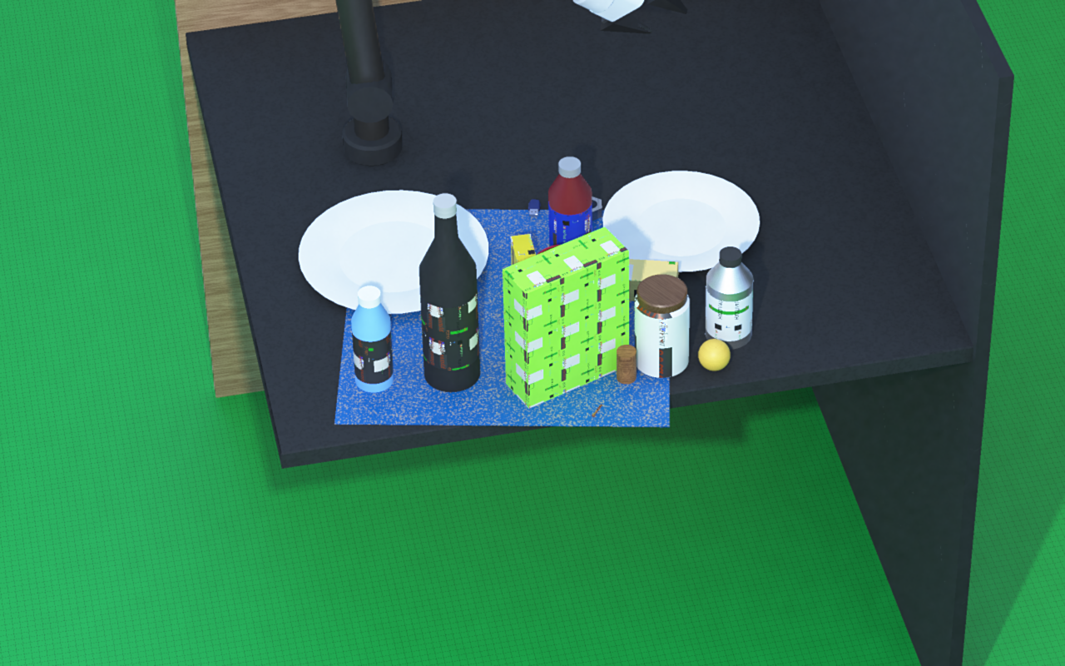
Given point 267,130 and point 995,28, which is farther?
point 995,28

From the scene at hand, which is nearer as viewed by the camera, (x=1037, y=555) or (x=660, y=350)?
(x=660, y=350)

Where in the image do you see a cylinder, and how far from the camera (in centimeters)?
(626, 364), 485.7 centimeters

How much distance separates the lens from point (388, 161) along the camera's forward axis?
523.7cm

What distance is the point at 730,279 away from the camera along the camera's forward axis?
4862mm

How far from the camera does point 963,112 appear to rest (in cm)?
479.9

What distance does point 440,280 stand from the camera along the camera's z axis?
4750mm

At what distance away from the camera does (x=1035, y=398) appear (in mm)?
5943

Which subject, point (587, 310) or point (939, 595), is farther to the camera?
point (939, 595)

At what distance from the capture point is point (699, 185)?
517.3cm

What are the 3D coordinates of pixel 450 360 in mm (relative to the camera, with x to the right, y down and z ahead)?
(-109, 36, 4837)

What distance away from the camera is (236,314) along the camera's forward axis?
5.870 m

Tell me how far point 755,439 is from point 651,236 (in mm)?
859

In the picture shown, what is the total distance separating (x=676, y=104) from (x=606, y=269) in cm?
62.6

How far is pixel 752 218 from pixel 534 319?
1.621ft

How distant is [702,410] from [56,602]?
1095mm

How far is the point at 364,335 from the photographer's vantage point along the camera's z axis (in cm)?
481.2

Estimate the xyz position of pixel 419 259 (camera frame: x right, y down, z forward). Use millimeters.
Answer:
(-157, -103, 5075)
